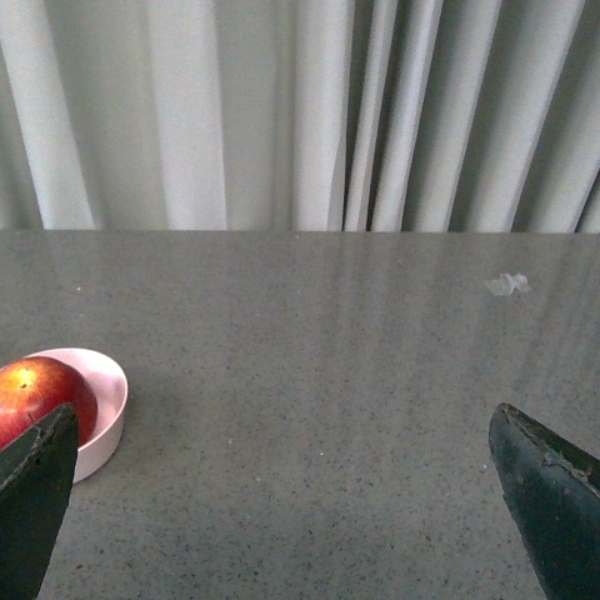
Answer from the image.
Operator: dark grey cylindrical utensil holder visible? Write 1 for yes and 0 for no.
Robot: 0
Operator: Point to an apple, then give the depth in cm. It may not be in the frame, in which case answer "N/A".
Robot: [30, 398], 33.1 cm
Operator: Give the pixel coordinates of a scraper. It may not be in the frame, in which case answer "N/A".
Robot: N/A
